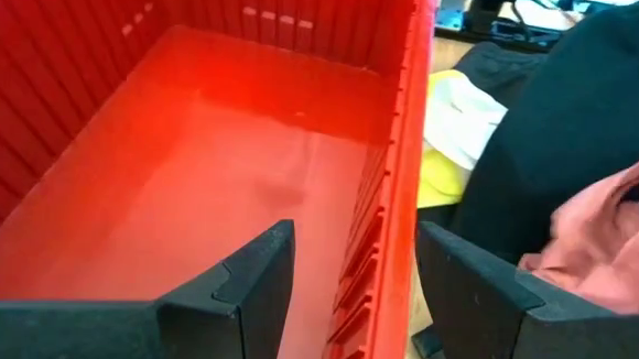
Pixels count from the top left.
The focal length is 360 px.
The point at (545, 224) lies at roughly 33.8 centimetres from the camera.
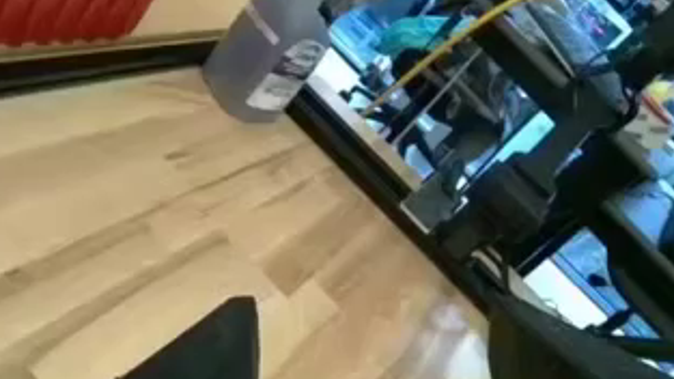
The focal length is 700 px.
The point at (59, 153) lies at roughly 54.4 centimetres from the camera.
